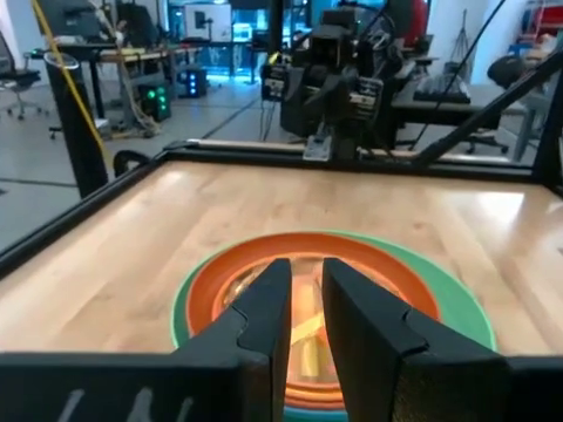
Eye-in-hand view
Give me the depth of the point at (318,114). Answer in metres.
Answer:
about 0.526 metres
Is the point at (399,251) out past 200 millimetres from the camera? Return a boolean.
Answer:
true
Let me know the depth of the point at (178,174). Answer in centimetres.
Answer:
about 72.9 centimetres
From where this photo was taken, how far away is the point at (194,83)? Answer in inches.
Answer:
about 198.8 inches
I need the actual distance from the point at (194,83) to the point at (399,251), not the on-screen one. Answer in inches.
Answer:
about 202.0 inches
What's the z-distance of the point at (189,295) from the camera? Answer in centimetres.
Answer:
about 29.8 centimetres
